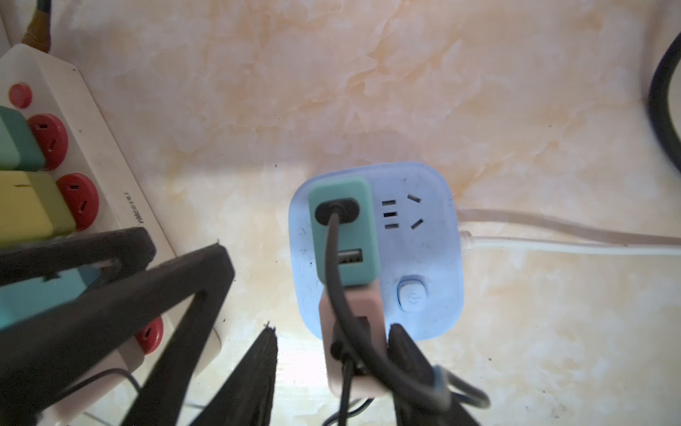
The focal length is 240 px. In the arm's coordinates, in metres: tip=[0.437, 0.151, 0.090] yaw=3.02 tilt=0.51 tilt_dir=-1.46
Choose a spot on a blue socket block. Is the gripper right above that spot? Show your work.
Blue socket block: at (423, 240)
Where the gripper would land: (333, 341)
Error right in the picture ≈ 0.045 m
Error up in the picture ≈ 0.034 m
Picture right, in the arm's axes = (cos(yaw), sin(yaw)) = (cos(3.02), sin(3.02)) = (-0.993, 0.121)
Picture up, in the arm's axes = (-sin(yaw), cos(yaw)) = (-0.121, -0.993)
Move = error right × picture right + error up × picture up = 0.045 × (-0.993, 0.121) + 0.034 × (-0.121, -0.993) = (-0.049, -0.028) m
New position = tip + move = (0.437, 0.151) + (-0.049, -0.028) = (0.388, 0.123) m
Distance to move = √((-0.049)² + (-0.028)²) = 0.056 m
Lined up (within 0.02 m)? 0.056 ≥ 0.02, so no
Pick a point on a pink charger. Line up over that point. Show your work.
Pink charger: at (369, 306)
Where the gripper would land: (333, 341)
Error right in the picture ≈ 0.014 m
Error up in the picture ≈ 0.015 m
Picture right, in the arm's axes = (cos(yaw), sin(yaw)) = (cos(3.02), sin(3.02)) = (-0.993, 0.121)
Picture up, in the arm's axes = (-sin(yaw), cos(yaw)) = (-0.121, -0.993)
Move = error right × picture right + error up × picture up = 0.014 × (-0.993, 0.121) + 0.015 × (-0.121, -0.993) = (-0.016, -0.013) m
New position = tip + move = (0.437, 0.151) + (-0.016, -0.013) = (0.421, 0.138) m
Distance to move = √((-0.016)² + (-0.013)²) = 0.021 m
Lined up to begin with (within 0.02 m)? 0.021 ≥ 0.02, so no
